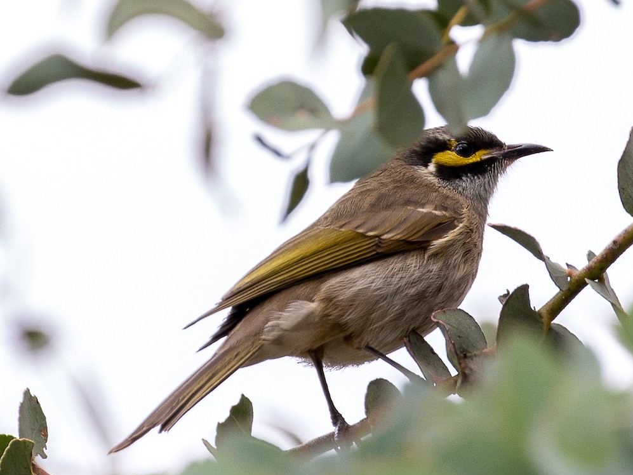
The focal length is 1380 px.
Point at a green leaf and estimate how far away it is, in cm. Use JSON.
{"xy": [64, 73], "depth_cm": 37.6}
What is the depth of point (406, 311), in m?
0.691
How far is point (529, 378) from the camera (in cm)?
30.5
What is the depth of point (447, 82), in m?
0.397
